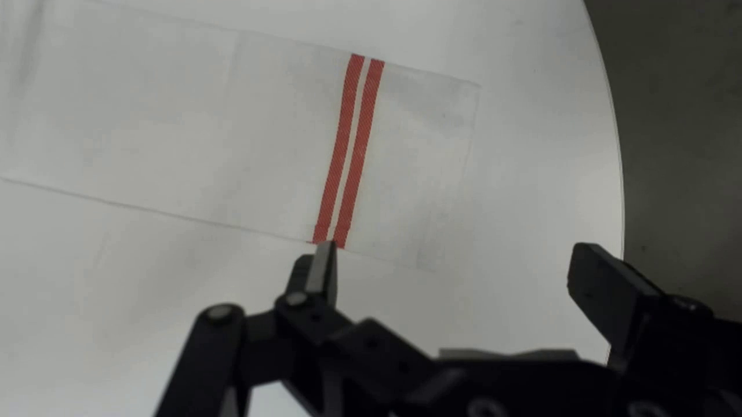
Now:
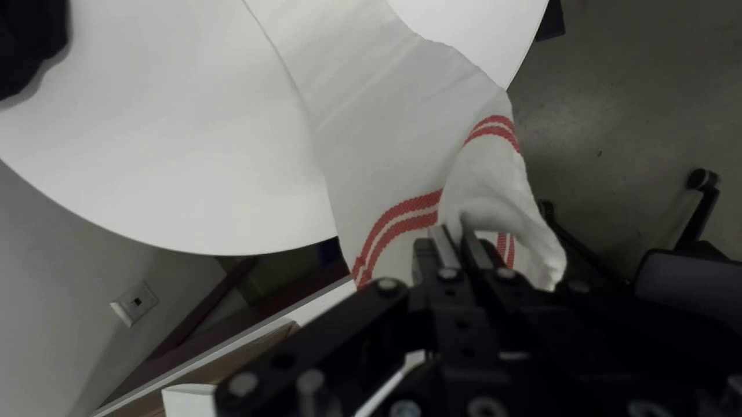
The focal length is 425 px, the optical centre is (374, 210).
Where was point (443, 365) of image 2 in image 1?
on the gripper
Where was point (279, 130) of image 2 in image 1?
out of view
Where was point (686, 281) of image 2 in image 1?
out of view
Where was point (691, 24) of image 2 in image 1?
[670, 89]
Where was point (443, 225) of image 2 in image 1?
moved
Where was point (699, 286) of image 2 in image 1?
out of view
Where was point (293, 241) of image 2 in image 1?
out of view
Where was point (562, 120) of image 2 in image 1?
hidden
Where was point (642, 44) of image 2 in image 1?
[628, 124]
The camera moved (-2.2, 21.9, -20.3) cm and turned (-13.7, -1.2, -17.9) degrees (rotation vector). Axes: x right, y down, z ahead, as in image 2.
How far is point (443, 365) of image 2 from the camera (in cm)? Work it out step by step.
In image 1: it moves with the camera, so can't triangulate
Estimated depth ≈ 8.6 cm
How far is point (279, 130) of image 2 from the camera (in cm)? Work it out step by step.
In image 1: out of view, so can't triangulate
Estimated depth ≈ 58.7 cm
